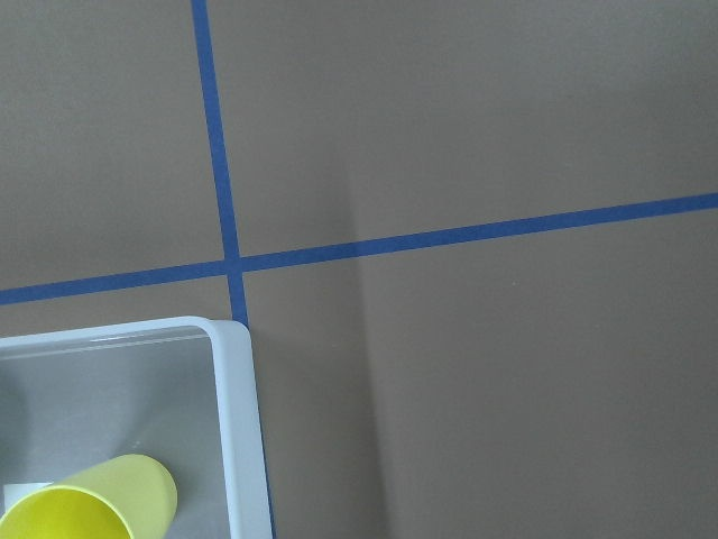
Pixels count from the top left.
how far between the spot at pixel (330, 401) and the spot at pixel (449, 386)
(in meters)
~0.079 m
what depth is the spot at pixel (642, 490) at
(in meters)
Looks like 0.343 m.
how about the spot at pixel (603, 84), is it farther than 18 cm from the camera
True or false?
True
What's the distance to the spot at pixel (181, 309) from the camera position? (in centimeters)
I'd say 34.8 cm.
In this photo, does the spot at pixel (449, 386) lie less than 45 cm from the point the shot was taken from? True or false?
True
